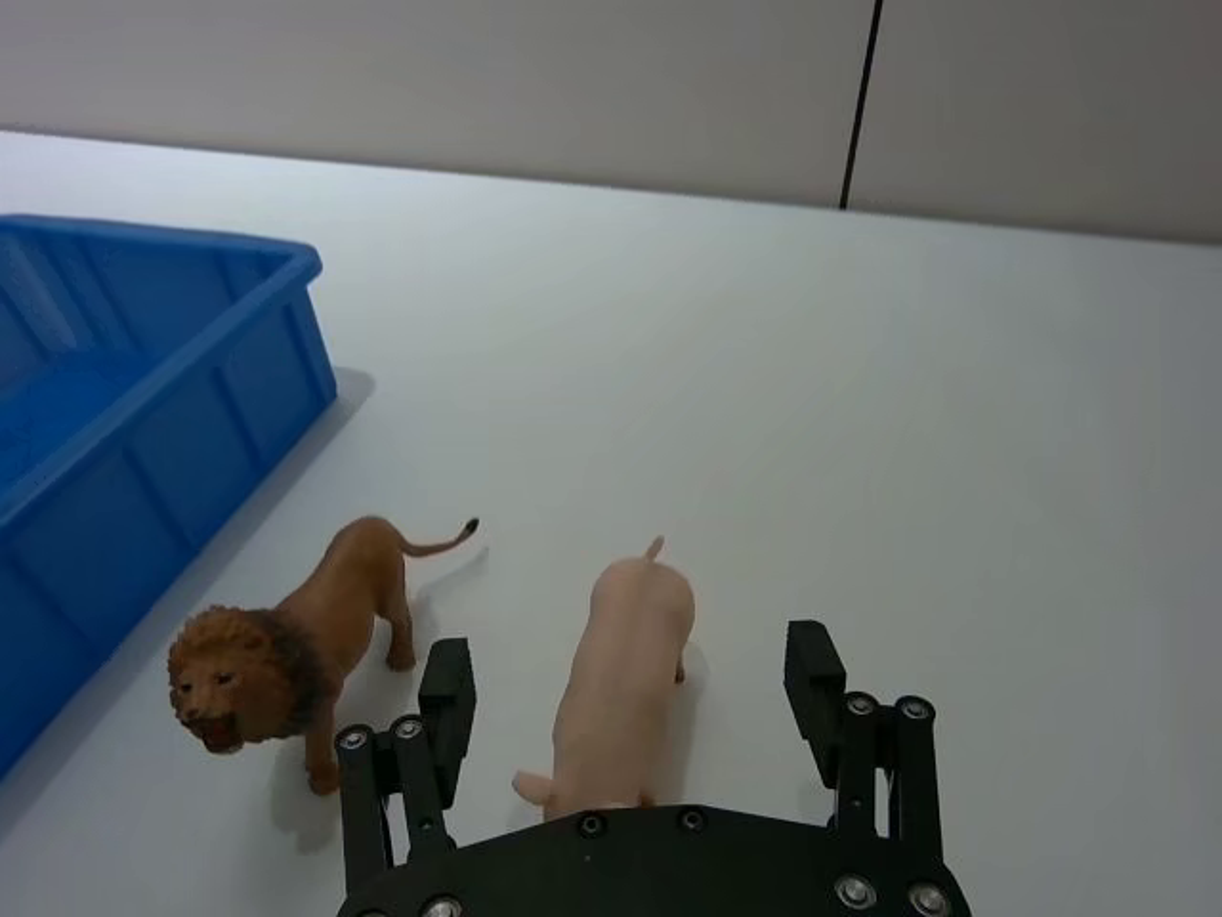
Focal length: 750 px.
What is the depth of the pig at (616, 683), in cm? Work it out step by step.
Actual size: about 2.9 cm
Edges: (572, 665), (672, 706)
Apparent size = sqrt((672 - 572)^2 + (706 - 665)^2) = 108 px
Depth = focal length * actual size / apparent size = 750 * 2.9 / 108 = 20.1 cm
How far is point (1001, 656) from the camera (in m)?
0.24
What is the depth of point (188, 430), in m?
0.27
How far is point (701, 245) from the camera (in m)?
0.46
